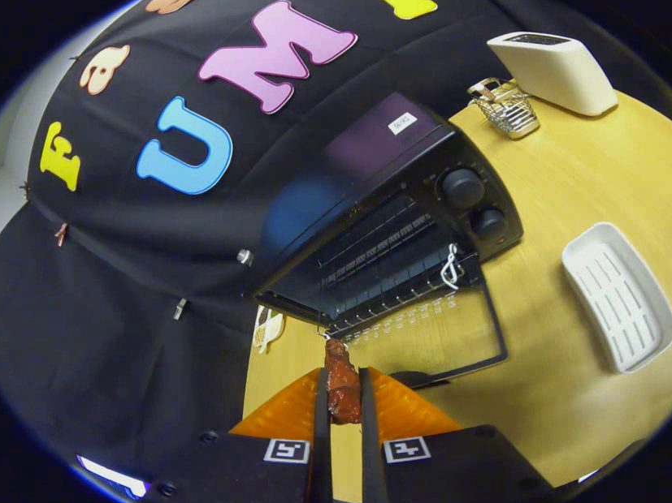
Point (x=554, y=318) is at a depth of 20 centimetres.
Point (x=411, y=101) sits 25 centimetres from the camera.
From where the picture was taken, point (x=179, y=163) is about 68 centimetres away.
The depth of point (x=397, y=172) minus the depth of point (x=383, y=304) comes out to -14 centimetres.
